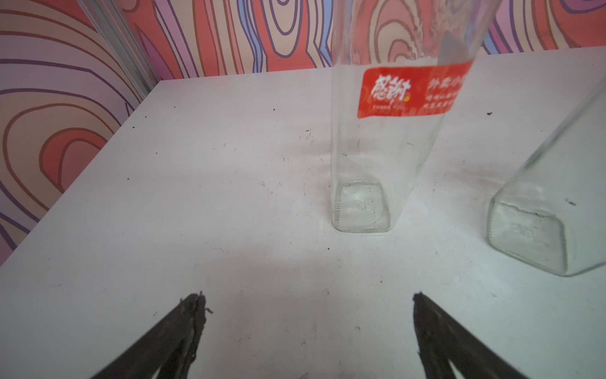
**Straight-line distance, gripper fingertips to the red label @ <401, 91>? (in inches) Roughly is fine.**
4 inches

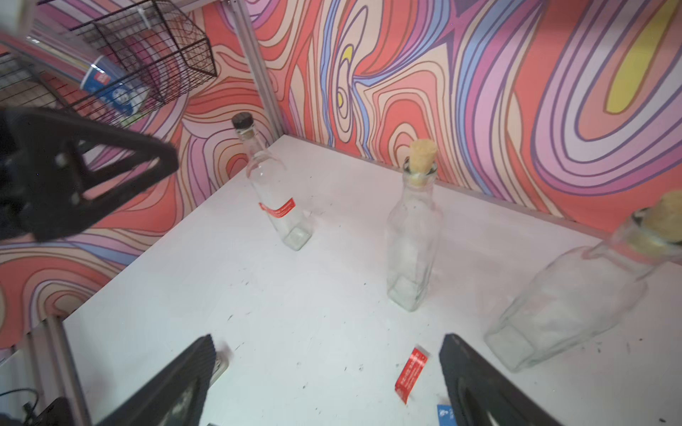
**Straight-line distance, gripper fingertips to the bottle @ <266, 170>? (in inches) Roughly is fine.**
13 inches

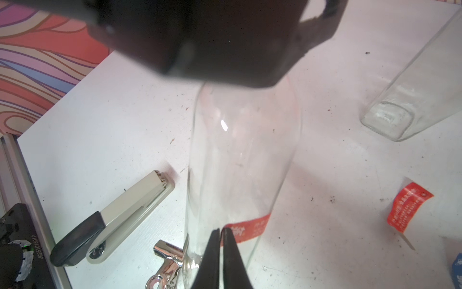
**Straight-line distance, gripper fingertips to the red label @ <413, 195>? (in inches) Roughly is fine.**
9 inches

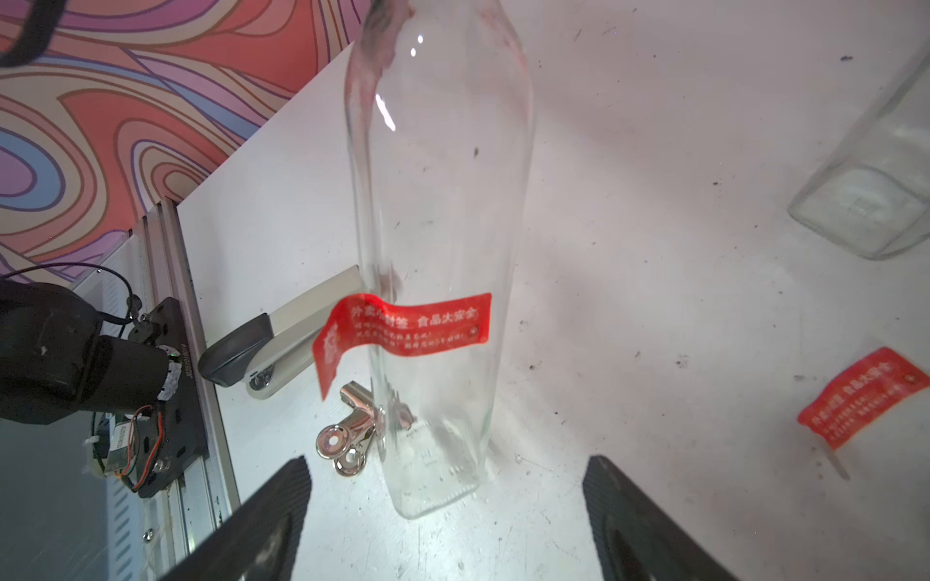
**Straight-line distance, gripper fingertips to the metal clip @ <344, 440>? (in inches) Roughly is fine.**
6 inches

